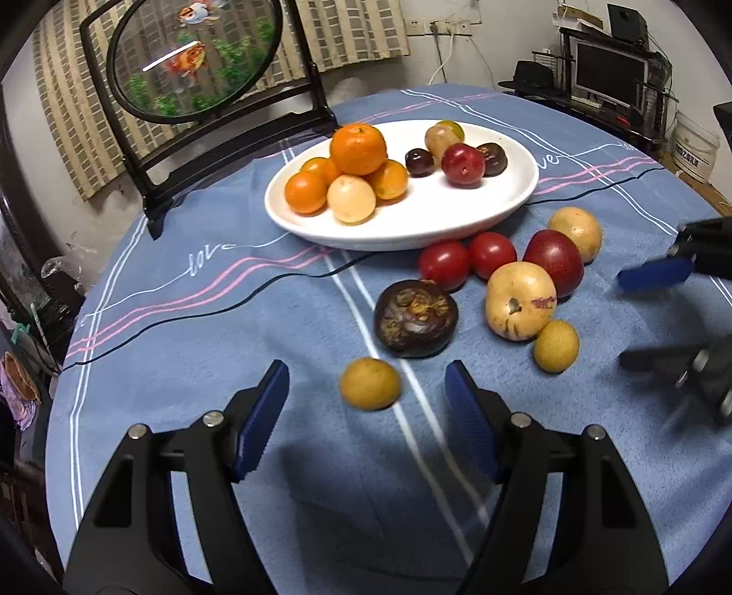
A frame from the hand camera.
pale apple pixel: (520,300)
dark mangosteen in frame: Yes.
camera range to the small yellow fruit at pixel (369,383) (centimetres): 12
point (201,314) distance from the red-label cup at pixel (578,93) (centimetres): No red-label cup in view.
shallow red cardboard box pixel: Not found.
